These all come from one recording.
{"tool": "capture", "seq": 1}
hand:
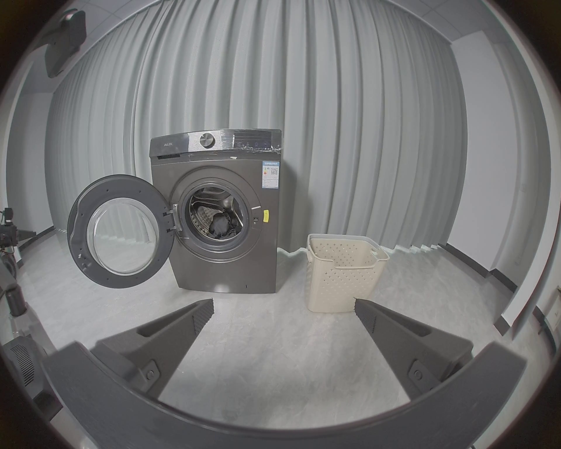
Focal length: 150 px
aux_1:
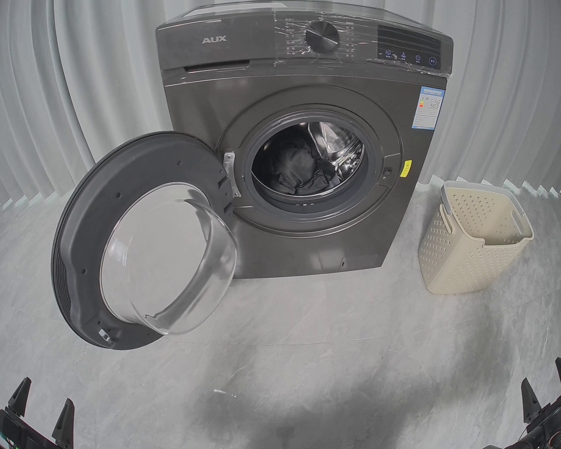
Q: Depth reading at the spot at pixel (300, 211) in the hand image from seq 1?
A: 47.1 inches.
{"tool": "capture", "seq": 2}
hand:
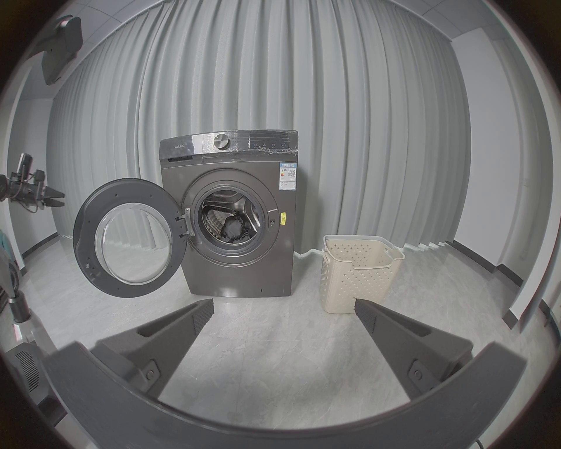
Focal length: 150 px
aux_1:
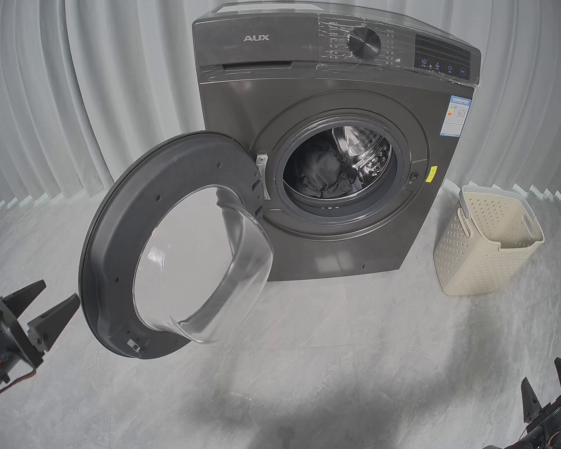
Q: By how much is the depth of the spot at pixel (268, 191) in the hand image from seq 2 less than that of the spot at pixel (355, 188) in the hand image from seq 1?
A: 21.0 inches.
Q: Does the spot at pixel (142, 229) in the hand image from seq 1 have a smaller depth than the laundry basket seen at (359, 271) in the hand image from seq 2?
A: No.
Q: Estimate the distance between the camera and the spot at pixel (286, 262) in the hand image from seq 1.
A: 46.5 inches.
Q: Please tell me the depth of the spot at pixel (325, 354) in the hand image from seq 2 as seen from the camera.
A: 20.0 inches.
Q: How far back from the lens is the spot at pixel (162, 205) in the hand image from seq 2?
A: 19.4 inches.
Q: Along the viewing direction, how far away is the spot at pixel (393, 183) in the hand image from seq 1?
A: 42.7 inches.
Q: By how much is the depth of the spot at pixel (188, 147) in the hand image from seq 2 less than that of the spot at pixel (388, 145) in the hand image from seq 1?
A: 18.8 inches.
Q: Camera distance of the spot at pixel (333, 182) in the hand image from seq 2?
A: 43.5 inches.
